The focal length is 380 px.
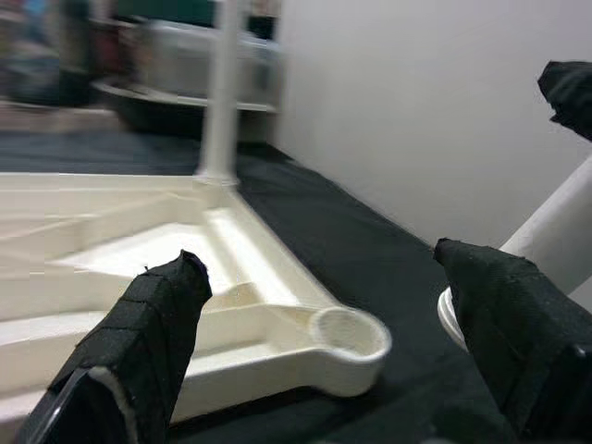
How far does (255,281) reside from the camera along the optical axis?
0.370 meters

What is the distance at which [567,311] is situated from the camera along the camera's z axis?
0.065 m

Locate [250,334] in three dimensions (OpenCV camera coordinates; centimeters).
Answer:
(-3.6, 8.4, 28.2)

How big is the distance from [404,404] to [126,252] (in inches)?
11.83

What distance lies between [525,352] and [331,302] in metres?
0.269

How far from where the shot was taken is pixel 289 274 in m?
0.375

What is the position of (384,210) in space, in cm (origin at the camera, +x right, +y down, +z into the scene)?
(15.1, -2.1, 66.4)

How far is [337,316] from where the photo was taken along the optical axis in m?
0.288

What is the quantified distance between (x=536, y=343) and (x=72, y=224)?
40.5 centimetres

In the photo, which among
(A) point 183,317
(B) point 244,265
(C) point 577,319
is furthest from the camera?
(B) point 244,265

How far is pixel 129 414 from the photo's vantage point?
0.207 ft

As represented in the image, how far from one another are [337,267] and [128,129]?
0.660m

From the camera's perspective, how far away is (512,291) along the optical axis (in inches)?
2.89

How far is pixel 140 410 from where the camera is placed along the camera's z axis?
0.216ft

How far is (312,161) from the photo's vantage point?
2.695ft

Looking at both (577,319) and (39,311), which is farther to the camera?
(39,311)

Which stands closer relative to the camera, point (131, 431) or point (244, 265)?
point (131, 431)
